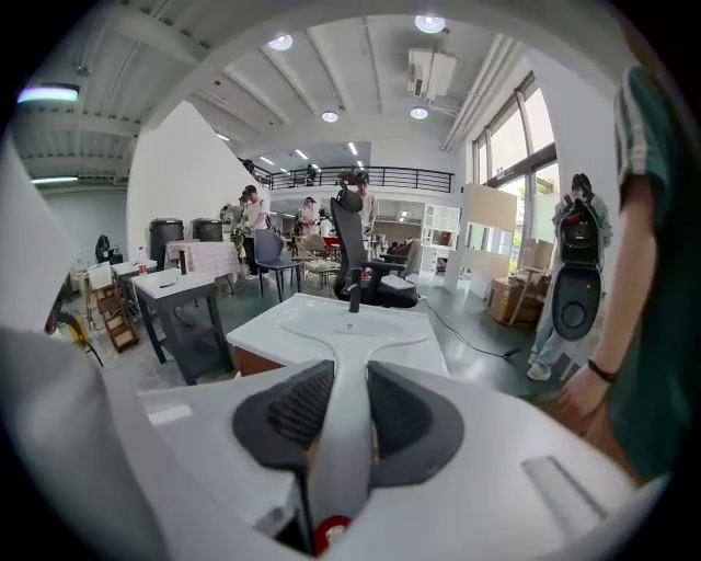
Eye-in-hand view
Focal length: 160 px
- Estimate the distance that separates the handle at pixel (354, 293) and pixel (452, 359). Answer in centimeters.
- 105.7 cm.
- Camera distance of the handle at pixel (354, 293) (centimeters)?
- 63.6 cm.
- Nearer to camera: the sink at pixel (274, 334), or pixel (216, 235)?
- The sink at pixel (274, 334).
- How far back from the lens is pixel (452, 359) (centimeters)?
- 108.8 cm.
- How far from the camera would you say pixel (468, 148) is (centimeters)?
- 372.7 cm.
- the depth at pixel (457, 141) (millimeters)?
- 4058 mm.
